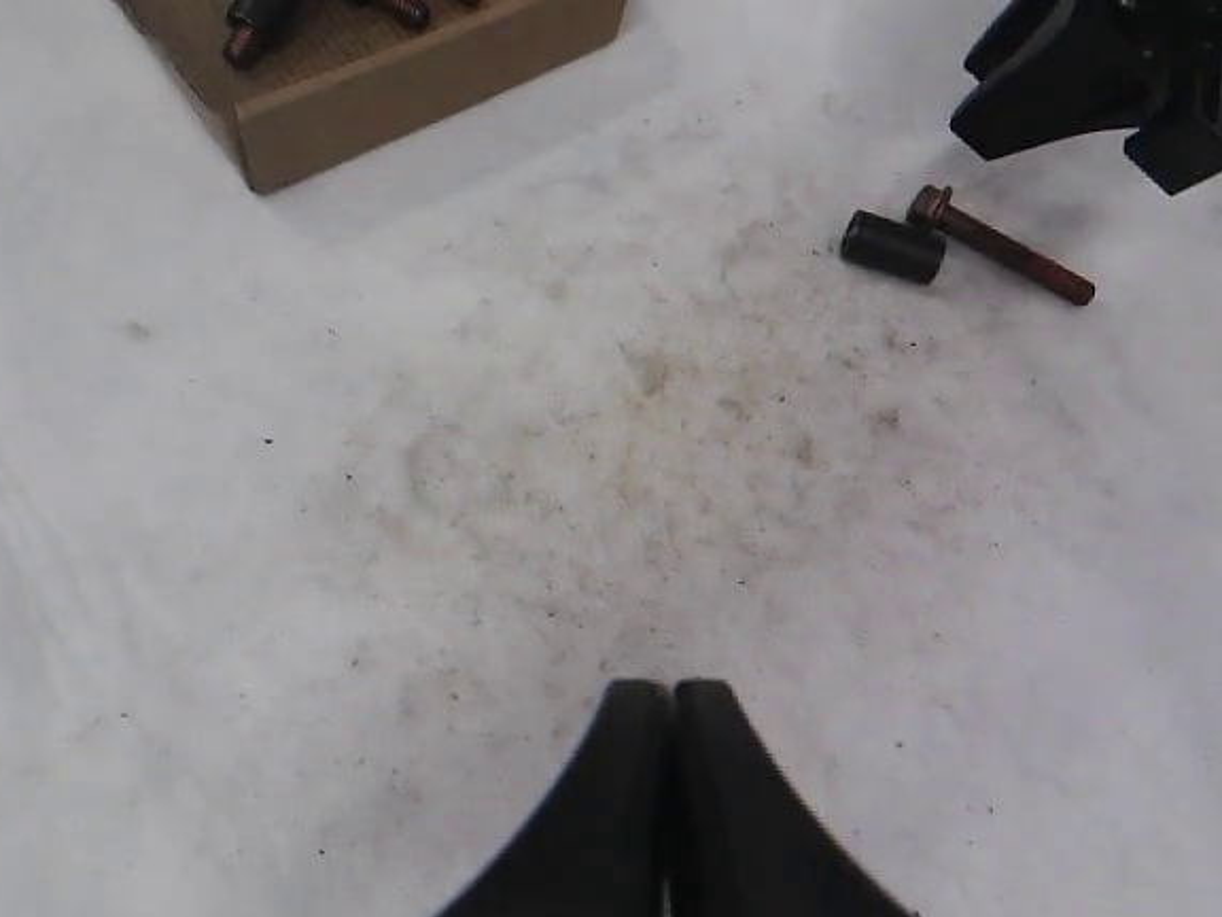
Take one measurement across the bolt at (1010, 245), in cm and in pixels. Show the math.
Actual size: about 7.2 cm
Edge pixels: (916, 198), (1093, 286)
Size in the image = sqrt((1093 - 916)^2 + (286 - 198)^2) = 198 px
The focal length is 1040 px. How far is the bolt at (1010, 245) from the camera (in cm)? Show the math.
Distance = focal length * actual size / size in the image = 1040 * 7.2 / 198 = 37.8 cm
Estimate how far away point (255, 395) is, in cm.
32.3
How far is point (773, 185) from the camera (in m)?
0.390
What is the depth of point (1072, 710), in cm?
32.8
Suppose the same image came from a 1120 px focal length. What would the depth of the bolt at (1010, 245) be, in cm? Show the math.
Distance = focal length * actual size / size in the image = 1120 * 7.2 / 198 = 40.7 cm
